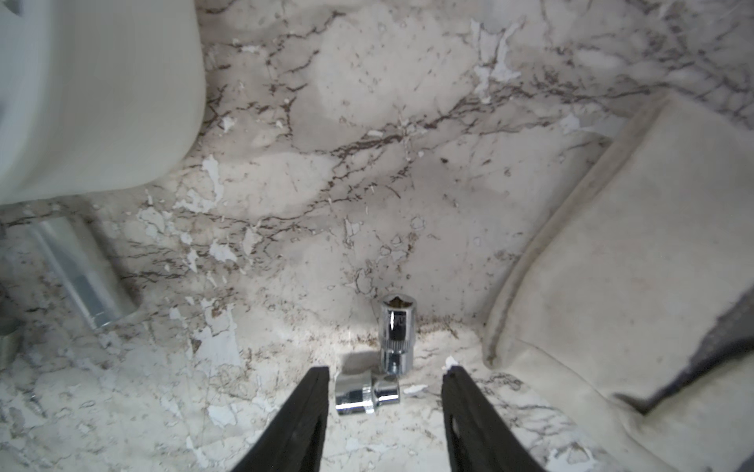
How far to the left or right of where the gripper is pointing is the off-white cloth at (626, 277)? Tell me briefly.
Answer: Around 10.7 cm to the right.
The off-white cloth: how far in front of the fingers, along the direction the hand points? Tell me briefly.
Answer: Something like 3.3 cm.
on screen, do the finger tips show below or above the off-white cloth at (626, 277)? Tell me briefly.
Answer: In the photo, the finger tips are below the off-white cloth at (626, 277).
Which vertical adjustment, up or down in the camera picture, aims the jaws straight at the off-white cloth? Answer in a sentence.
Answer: It's up.
